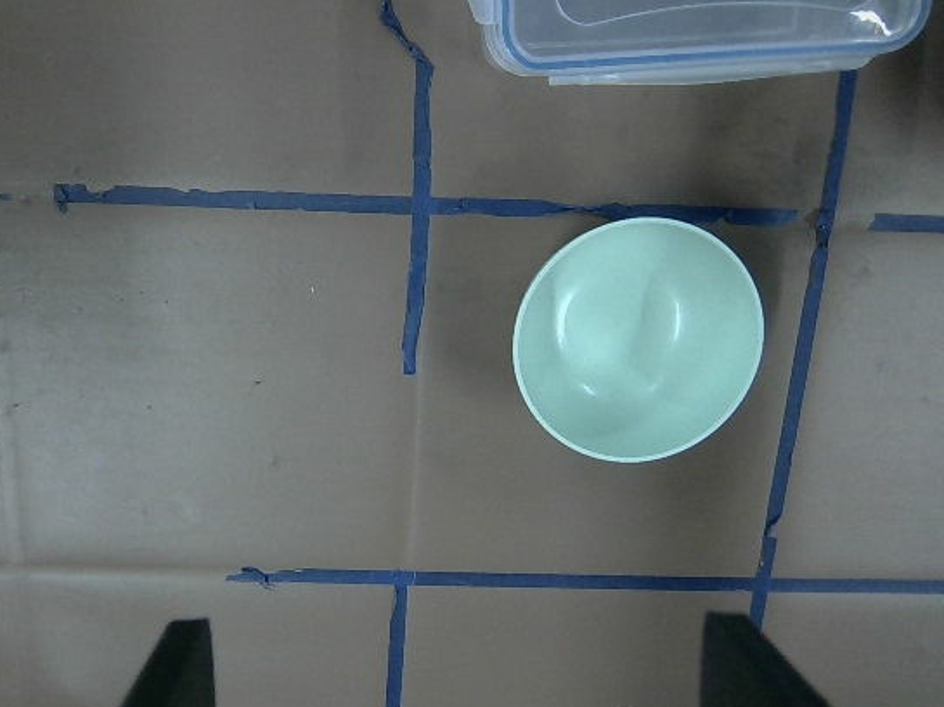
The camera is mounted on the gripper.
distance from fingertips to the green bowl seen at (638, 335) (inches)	13.8
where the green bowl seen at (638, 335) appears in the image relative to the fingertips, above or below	above
